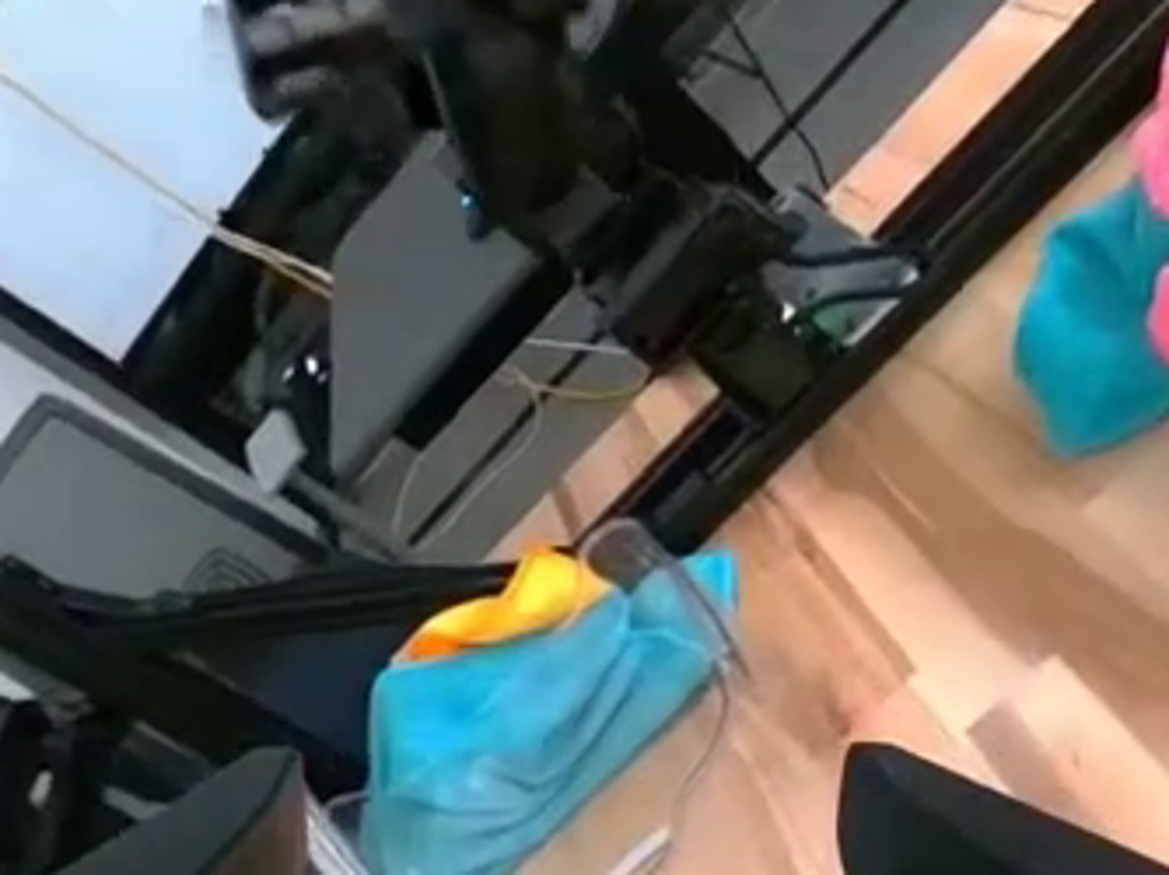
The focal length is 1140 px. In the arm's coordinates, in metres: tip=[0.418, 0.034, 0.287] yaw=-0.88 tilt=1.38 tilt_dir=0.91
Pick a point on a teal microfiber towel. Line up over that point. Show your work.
Teal microfiber towel: at (1100, 383)
Where the gripper would land: right of the image
Gap right in the image: about 0.065 m, ignoring height (the point only appears left of the landing spot because of the viewpoint)
Gap up in the image: about 0.337 m
Image right, in the arm's axes = (cos(yaw), sin(yaw)) = (cos(-0.88), sin(-0.88)) = (0.637, -0.771)
Image up, in the arm's axes = (-sin(yaw), cos(yaw)) = (0.771, 0.637)
Move = gap right * image right + gap up * image up = 0.065 * (0.637, -0.771) + 0.337 * (0.771, 0.637) = (0.301, 0.165) m
Target = tip + move = (0.418, 0.034) + (0.301, 0.165) = (0.719, 0.199) m
Distance to move = sqrt(0.301^2 + 0.165^2) = 0.343 m
Lined up before the move (within 0.02 m)? 0.343 >= 0.02, so no
